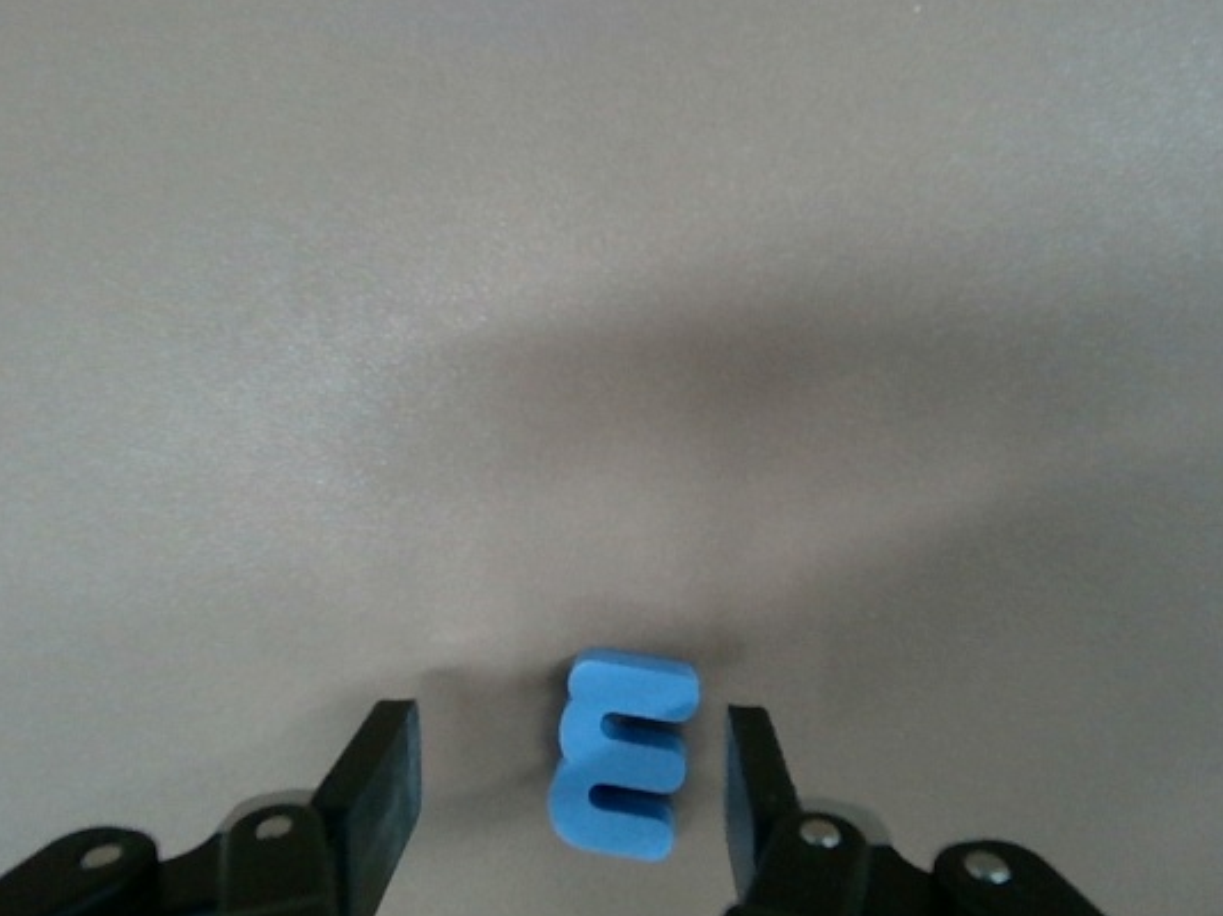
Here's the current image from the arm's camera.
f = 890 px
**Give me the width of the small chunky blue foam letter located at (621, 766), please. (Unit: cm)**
approximately 2.4 cm

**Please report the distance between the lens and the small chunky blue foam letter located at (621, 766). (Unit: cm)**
approximately 16.5 cm

